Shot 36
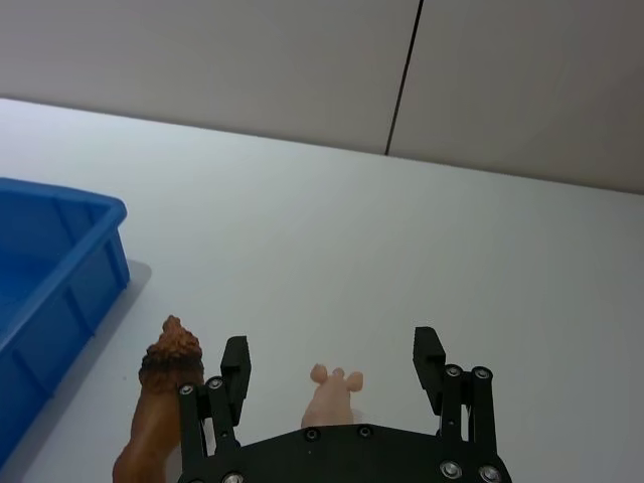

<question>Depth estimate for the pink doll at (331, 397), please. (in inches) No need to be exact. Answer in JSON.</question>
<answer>{"estimate_in": 10}</answer>
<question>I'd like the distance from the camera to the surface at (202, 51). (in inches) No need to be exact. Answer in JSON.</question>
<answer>{"estimate_in": 19}</answer>
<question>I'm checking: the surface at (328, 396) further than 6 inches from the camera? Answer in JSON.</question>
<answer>{"estimate": true}</answer>
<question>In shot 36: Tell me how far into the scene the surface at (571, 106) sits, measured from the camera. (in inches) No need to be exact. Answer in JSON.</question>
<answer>{"estimate_in": 18}</answer>
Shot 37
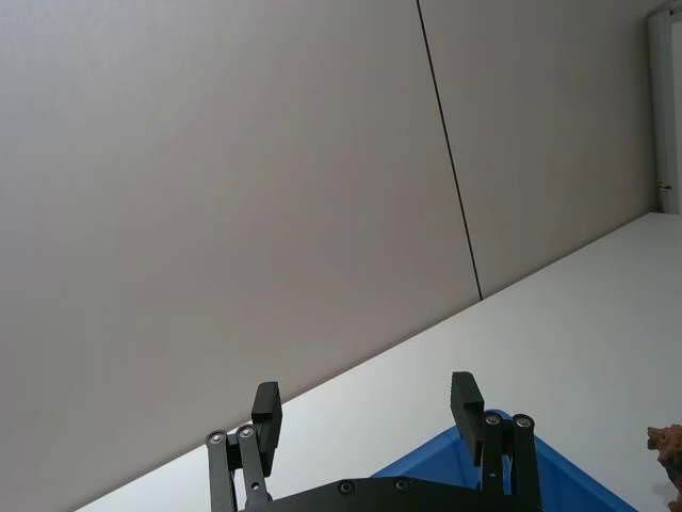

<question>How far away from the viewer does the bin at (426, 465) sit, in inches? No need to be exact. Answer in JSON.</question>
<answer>{"estimate_in": 13}</answer>
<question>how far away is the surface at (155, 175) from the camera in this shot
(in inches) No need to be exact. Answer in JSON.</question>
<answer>{"estimate_in": 19}</answer>
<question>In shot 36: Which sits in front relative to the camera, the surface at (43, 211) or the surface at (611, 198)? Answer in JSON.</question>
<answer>{"estimate": "surface at (43, 211)"}</answer>
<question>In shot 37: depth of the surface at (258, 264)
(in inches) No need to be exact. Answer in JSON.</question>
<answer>{"estimate_in": 21}</answer>
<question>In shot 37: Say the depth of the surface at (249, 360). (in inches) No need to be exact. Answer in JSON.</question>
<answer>{"estimate_in": 22}</answer>
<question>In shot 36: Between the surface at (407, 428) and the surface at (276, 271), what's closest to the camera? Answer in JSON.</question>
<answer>{"estimate": "surface at (407, 428)"}</answer>
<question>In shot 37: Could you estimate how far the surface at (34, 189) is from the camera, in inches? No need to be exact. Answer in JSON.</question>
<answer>{"estimate_in": 17}</answer>
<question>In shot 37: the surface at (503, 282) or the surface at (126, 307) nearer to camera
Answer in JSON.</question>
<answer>{"estimate": "surface at (126, 307)"}</answer>
